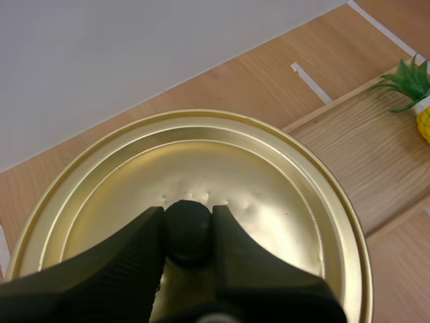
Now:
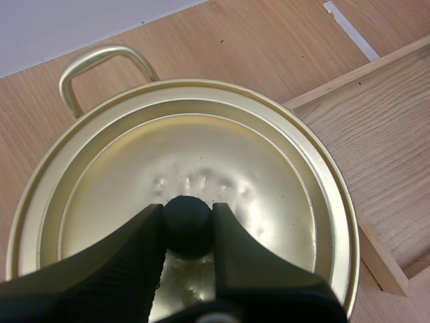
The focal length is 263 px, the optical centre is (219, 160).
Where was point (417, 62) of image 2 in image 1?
[359, 103]
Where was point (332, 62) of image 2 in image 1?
[296, 107]
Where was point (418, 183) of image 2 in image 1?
[359, 190]
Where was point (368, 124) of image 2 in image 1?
[322, 150]
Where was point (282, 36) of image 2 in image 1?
[260, 91]
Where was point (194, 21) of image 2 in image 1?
[199, 86]
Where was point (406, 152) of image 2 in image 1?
[350, 168]
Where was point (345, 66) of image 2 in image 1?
[306, 109]
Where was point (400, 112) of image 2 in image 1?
[346, 140]
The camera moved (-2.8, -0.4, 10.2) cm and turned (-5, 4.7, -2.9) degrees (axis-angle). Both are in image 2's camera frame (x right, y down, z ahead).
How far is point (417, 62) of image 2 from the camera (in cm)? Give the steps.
In image 1: (359, 103)
Lens distortion: small
With the camera's turn undone = (359, 103) rotated by (5, -4.7, 2.9) degrees = (338, 88)
Shift in x = 338 - 417 = -79 px
Pixels from centre = 338 - 219 = 119 px
Depth = (focal length · move right - pixels from centre · move ahead) / shift = (263 · (-2.8) - 119 · 10.2) / (-79) = (-736.4 - 1213.8) / (-79) = -1950.2 / (-79) = 24.7 cm
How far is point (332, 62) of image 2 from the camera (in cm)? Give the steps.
In image 1: (296, 107)
Lens distortion: small
With the camera's turn undone = (296, 107) rotated by (5, -4.7, 2.9) degrees = (278, 87)
Shift in x = 278 - 332 = -54 px
Pixels from centre = 278 - 219 = 59 px
Depth = (focal length · move right - pixels from centre · move ahead) / shift = (263 · (-2.8) - 59 · 10.2) / (-54) = (-736.4 - 601.8) / (-54) = -1338.2 / (-54) = 24.8 cm
